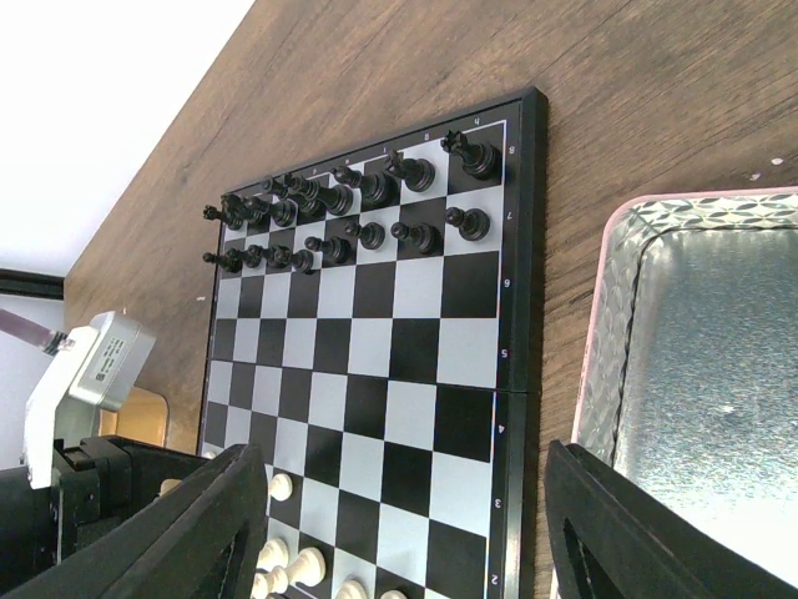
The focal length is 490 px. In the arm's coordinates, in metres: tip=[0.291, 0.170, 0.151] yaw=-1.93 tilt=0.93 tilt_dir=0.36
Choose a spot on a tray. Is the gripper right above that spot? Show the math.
Tray: at (688, 402)
Going straight down, the gripper lands at: (627, 439)
Offset right in the image: about 0.023 m
Offset up in the image: about 0.014 m
Image right, in the arm's axes = (cos(yaw), sin(yaw)) = (cos(-1.93), sin(-1.93)) = (-0.352, -0.936)
Image up, in the arm's axes = (-sin(yaw), cos(yaw)) = (0.936, -0.352)
Move = offset right * image right + offset up * image up = 0.023 * (-0.352, -0.936) + 0.014 * (0.936, -0.352) = (0.005, -0.026) m
Target = tip + move = (0.291, 0.170) + (0.005, -0.026) = (0.296, 0.144) m
Length of the move = sqrt(0.005^2 + (-0.026)^2) = 0.026 m
Lined up (within 0.02 m)? 0.026 >= 0.02, so no
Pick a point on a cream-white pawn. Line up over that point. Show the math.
Cream-white pawn: at (281, 487)
Going straight down, the gripper lands at: (627, 439)
Offset right in the image: about -0.202 m
Offset up in the image: about -0.037 m
Image right, in the arm's axes = (cos(yaw), sin(yaw)) = (cos(-1.93), sin(-1.93)) = (-0.352, -0.936)
Image up, in the arm's axes = (-sin(yaw), cos(yaw)) = (0.936, -0.352)
Move = offset right * image right + offset up * image up = -0.202 * (-0.352, -0.936) + (-0.037) * (0.936, -0.352) = (0.036, 0.202) m
Target = tip + move = (0.291, 0.170) + (0.036, 0.202) = (0.327, 0.372) m
Length of the move = sqrt(0.036^2 + 0.202^2) = 0.205 m
Lined up before moving (within 0.02 m)? 0.205 >= 0.02, so no
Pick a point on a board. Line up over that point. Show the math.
Board: at (378, 373)
Going straight down, the gripper lands at: (627, 439)
Offset right in the image: about -0.121 m
Offset up in the image: about 0.030 m
Image right, in the arm's axes = (cos(yaw), sin(yaw)) = (cos(-1.93), sin(-1.93)) = (-0.352, -0.936)
Image up, in the arm's axes = (-sin(yaw), cos(yaw)) = (0.936, -0.352)
Move = offset right * image right + offset up * image up = -0.121 * (-0.352, -0.936) + 0.030 * (0.936, -0.352) = (0.071, 0.103) m
Target = tip + move = (0.291, 0.170) + (0.071, 0.103) = (0.362, 0.273) m
Length of the move = sqrt(0.071^2 + 0.103^2) = 0.125 m
Lined up before moving (within 0.02 m)? 0.125 >= 0.02, so no
